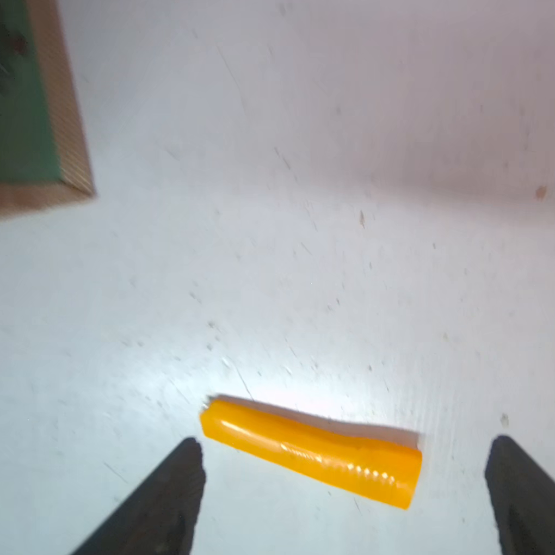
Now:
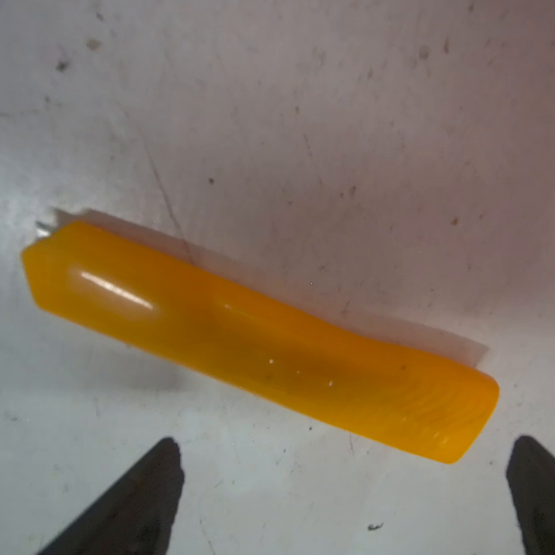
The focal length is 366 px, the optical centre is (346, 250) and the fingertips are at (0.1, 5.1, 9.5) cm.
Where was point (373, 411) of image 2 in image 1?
[348, 474]
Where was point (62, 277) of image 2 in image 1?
[212, 423]
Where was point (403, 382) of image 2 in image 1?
[358, 454]
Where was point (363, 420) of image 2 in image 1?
[345, 479]
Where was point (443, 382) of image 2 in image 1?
[383, 453]
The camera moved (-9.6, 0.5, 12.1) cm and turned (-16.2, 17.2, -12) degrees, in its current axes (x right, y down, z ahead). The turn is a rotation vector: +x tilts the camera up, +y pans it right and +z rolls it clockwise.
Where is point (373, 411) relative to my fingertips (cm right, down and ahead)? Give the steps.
Same point in image 1: (348, 474)
Lens distortion: small
Corrected for the turn = (348, 474) rotated by (16.2, -17.2, 12) degrees = (207, 343)
Disparity in x = 207 − 373 = -166 px
Pixels from centre = 207 − 346 = -139 px
Depth = (focal length × move right − pixels from centre × move ahead) / disparity = (366 × (-9.6) − (-139) × 12.1) / (-166) = (-3513.6 − (-1681.9)) / (-166) = -1831.7 / (-166) = 11.0 cm
Right of the camera ≈ 0.8 cm
Down from the camera ≈ 4.5 cm
Offset = (right, down, depth) − fingertips = (0.8, 4.5, 11.0) − (0.1, 5.1, 9.5) = (0.7, -0.6, 1.5) cm
Is that point where the fingertips would close? no
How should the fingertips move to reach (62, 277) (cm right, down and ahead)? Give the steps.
Same point in image 1: (212, 423)
Lens distortion: small
Corrected for the turn = (212, 423) rotated by (16.2, -17.2, 12) degrees = (59, 283)
Disparity in y = 283 − 277 = 6 px, too small to triangulate
Estimated depth ≈ 8.5 cm
Right of the camera = (x − centre x) × depth / focal length = (62 − 346) × 8.5 / 366 = -6.6 cm
Down from the camera = (y − centre y) × depth / focal length = (277 − 250) × 8.5 / 366 = 0.6 cm
Offset = (right, down, depth) − fingertips = (-6.6, 0.6, 8.5) − (0.1, 5.1, 9.5) = (-6.7, -4.5, -1.0) cm
Is that point where the fingertips would close? no
